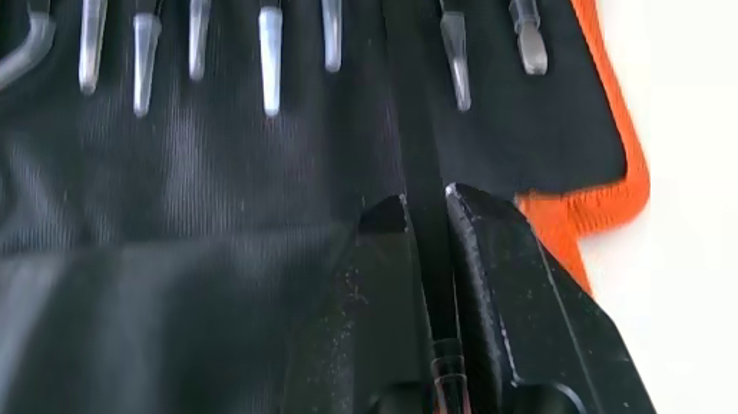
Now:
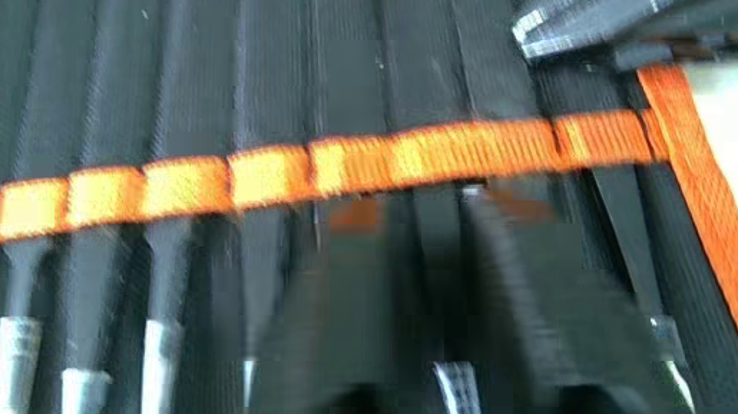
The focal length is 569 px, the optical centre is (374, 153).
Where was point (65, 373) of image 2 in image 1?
[134, 16]
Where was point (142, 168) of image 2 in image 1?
out of view
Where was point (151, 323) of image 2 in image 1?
out of view
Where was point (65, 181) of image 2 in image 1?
out of view
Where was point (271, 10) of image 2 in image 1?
out of view
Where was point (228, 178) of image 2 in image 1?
out of view
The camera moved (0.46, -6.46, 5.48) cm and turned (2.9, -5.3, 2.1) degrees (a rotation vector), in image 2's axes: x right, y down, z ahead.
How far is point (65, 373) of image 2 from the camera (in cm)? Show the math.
In image 1: (134, 16)
Lens distortion: small
Without the rotation = (134, 16) rotated by (-2.9, 5.3, -2.1) degrees = (192, 58)
Parallax in y = 58 - 373 = -315 px
Pixels from centre = 58 - 153 = -95 px
Depth = (focal length × move down - pixels from centre × move ahead) / parallax = (569 × (-6.46) - (-95) × 5.48) / (-315) = (-3675.74 - (-520.6)) / (-315) = -3155.14 / (-315) = 10.0 cm
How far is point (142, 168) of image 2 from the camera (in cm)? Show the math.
In image 1: out of view, so can't triangulate
Depth ≈ 11.0 cm
